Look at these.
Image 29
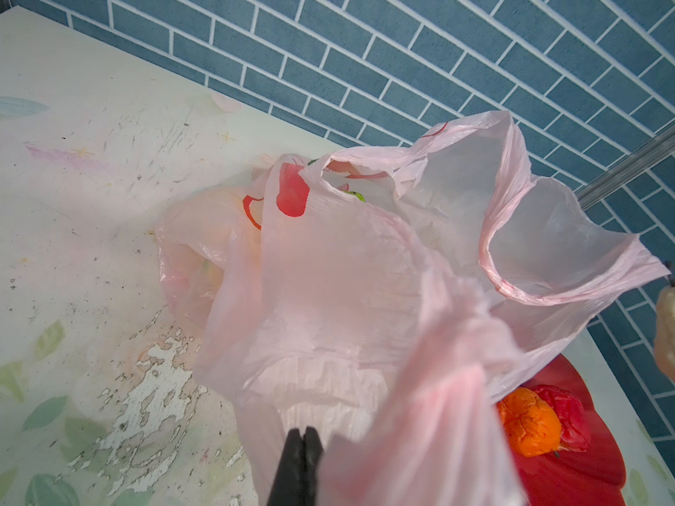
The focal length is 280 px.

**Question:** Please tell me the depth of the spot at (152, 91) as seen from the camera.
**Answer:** 43.4cm

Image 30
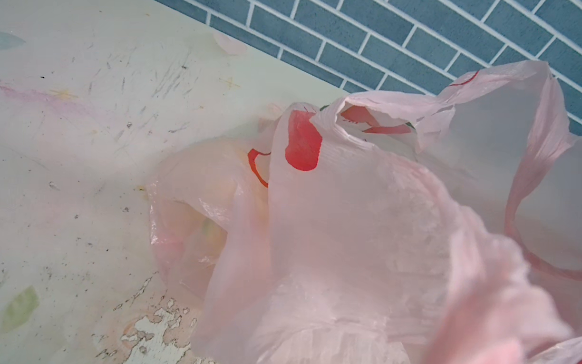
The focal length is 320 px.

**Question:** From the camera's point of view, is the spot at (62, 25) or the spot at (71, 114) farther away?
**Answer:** the spot at (62, 25)

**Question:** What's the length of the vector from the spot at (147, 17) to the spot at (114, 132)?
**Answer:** 23.6cm

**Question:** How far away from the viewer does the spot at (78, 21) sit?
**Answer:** 46.2cm

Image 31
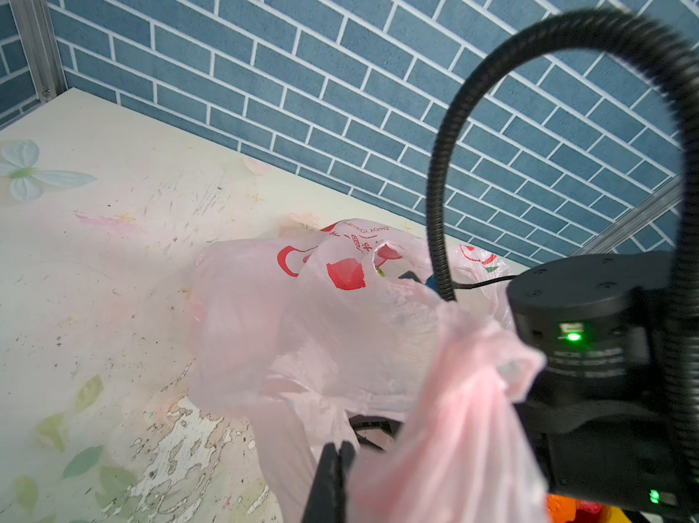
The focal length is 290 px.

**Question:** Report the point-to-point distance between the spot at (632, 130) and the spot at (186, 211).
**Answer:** 87.0cm

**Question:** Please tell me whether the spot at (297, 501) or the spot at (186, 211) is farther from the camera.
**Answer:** the spot at (186, 211)

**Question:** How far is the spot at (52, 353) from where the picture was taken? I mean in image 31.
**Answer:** 25.5cm

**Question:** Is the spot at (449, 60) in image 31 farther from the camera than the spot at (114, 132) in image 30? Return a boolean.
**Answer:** true

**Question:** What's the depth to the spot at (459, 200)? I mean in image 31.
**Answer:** 73.3cm

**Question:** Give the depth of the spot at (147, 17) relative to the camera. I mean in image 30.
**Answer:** 52.5cm

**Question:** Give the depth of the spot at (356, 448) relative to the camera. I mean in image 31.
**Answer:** 13.7cm

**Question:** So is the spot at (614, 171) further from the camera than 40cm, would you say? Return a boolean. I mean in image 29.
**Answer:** true

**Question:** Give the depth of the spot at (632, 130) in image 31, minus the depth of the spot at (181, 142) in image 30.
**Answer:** 25.7cm

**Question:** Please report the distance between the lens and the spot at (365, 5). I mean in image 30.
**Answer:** 56.6cm

